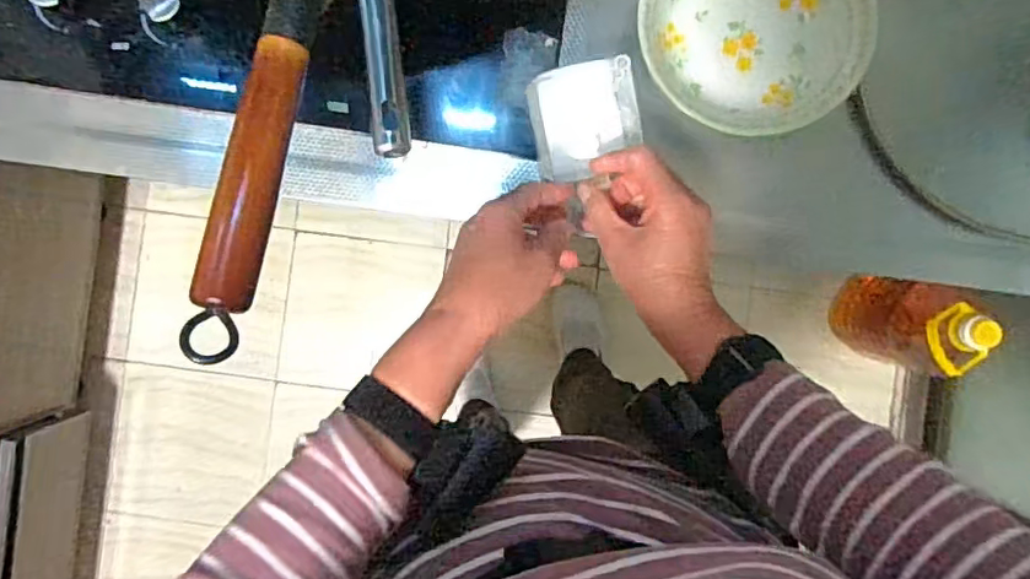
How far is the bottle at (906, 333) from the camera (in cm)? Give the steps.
Opposite edges: (831, 301), (999, 346)
Real span ≈ 28.9 cm
Span in the image = √((999 − 831)² + (346 − 301)²) = 174 px
Focal length ≈ 690 px
Depth = focal length × real span / span in the image = 690 × 28.9 / 174 = 114.6 cm
